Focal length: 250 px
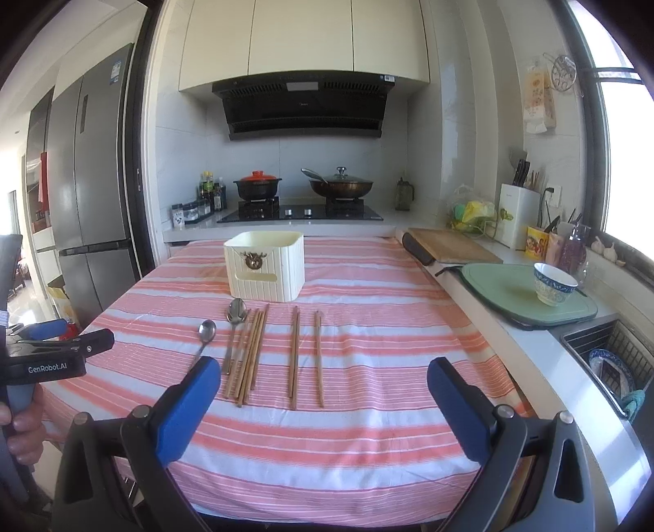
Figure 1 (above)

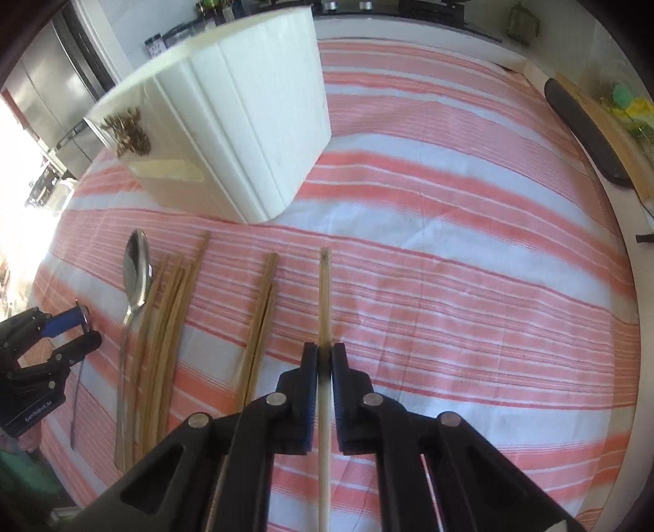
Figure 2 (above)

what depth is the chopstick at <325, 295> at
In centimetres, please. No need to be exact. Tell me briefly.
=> Its depth is about 14 cm.
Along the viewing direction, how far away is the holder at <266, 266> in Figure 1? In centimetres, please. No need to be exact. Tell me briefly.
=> 50 cm or so.
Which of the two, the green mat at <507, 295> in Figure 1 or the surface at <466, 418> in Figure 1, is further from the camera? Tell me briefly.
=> Looks like the green mat at <507, 295> in Figure 1.
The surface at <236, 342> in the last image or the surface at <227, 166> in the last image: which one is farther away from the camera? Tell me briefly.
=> The surface at <236, 342> in the last image is further.
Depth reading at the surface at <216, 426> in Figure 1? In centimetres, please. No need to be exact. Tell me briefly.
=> The depth is 25 cm.
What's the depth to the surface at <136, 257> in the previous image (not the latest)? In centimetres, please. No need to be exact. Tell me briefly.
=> 94 cm.
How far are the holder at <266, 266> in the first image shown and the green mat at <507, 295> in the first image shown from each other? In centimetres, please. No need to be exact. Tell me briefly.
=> Looks like 50 cm.
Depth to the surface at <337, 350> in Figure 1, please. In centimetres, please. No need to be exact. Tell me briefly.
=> The surface at <337, 350> in Figure 1 sits about 40 cm away.
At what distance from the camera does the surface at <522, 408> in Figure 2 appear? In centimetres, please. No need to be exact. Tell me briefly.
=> Roughly 10 cm.
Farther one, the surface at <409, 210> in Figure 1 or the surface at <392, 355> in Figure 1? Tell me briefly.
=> Looks like the surface at <409, 210> in Figure 1.
